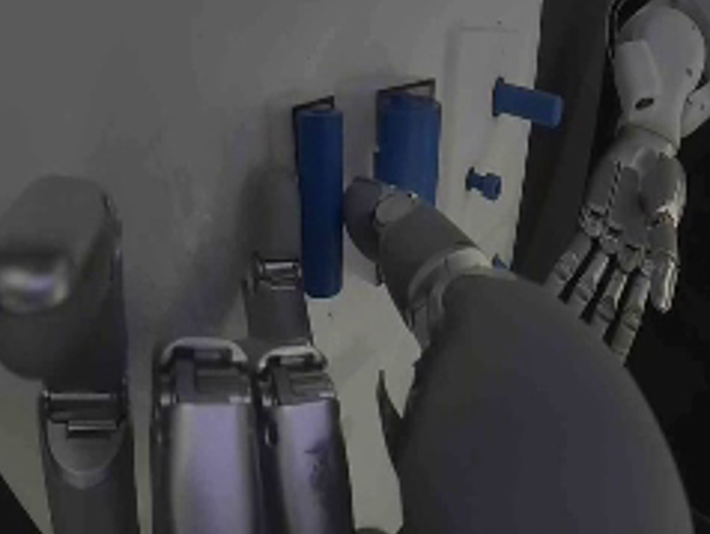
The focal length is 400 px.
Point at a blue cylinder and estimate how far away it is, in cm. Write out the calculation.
Pixel: (410, 123)
Edge pixels: (377, 149), (437, 149)
Apparent size = 437 − 377 = 60 px
Physical size ≈ 2.6 cm
Depth = focal length × physical size ÷ apparent size = 400 × 2.6 ÷ 60 = 17.3 cm
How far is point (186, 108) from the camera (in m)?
0.118
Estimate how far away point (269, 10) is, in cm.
12.9
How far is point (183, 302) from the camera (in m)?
0.137
